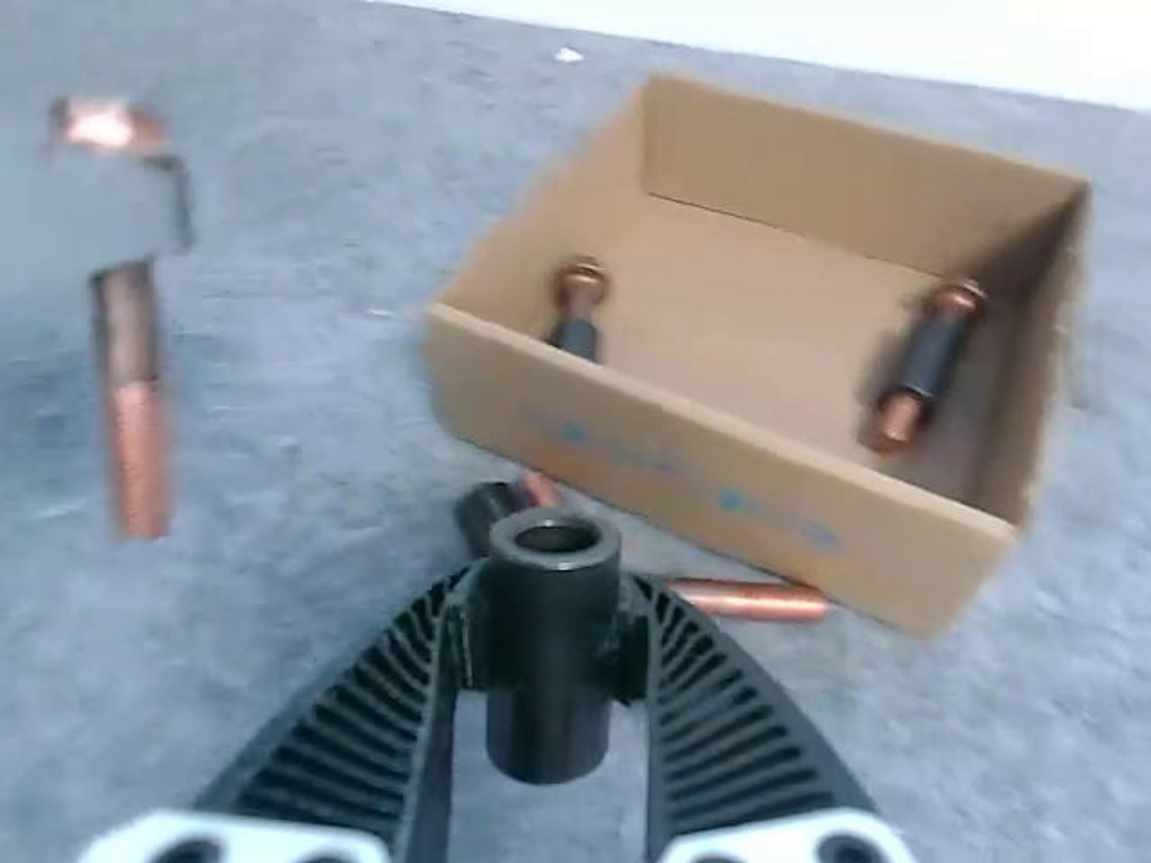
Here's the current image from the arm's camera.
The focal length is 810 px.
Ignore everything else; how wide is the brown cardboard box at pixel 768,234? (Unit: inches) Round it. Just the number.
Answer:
6
